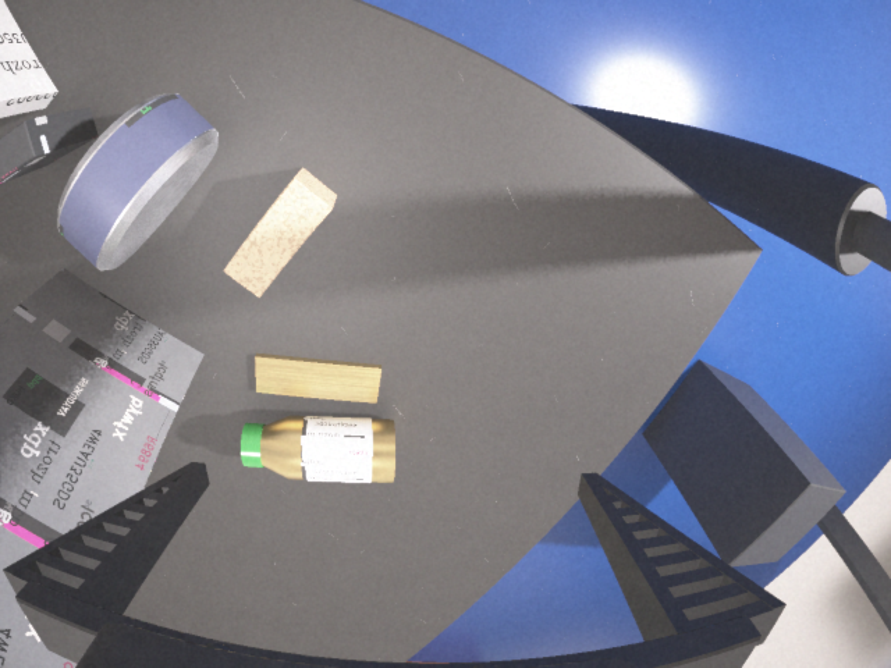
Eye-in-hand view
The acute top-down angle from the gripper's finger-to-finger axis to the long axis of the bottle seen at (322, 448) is 7°.
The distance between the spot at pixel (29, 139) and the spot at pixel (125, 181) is 73mm.
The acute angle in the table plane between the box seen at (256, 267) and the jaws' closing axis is 47°.
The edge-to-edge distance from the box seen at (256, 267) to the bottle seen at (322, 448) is 93mm.
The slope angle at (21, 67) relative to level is 90°.
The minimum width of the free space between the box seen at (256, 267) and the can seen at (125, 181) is 40mm.
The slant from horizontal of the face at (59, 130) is 90°.
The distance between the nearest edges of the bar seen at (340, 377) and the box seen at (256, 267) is 54mm.
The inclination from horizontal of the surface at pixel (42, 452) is 90°.
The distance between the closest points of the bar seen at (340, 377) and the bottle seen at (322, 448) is 11mm.
